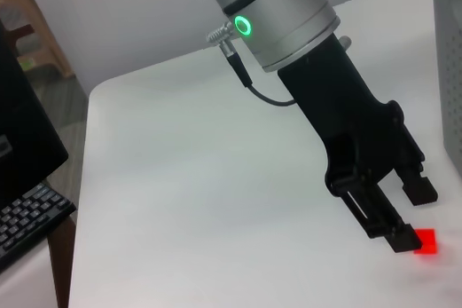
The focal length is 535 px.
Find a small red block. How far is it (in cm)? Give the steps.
Pixel: (427, 242)
Endpoints: (426, 228), (426, 255)
Apparent span = 255 - 228 = 27 px
True span ≈ 1.8 cm
Depth = focal length · true span / apparent span = 535 · 1.8 / 27 = 35.7 cm
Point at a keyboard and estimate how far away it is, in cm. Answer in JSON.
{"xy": [1, 242], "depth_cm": 77.9}
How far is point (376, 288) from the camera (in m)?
0.369
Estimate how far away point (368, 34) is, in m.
0.616
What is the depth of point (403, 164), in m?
0.355
